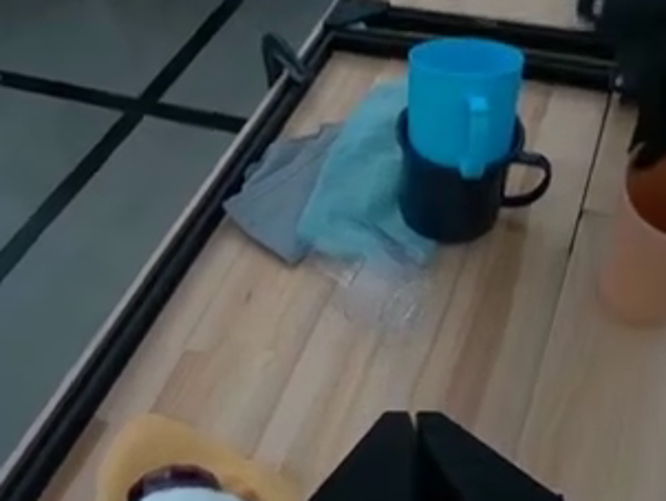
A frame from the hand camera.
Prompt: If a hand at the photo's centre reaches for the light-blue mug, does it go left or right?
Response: Right.

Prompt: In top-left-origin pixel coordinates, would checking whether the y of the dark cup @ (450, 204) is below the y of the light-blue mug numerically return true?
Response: No.

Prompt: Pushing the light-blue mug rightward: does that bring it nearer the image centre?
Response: No.

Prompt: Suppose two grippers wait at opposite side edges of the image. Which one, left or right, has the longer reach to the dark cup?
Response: Left.

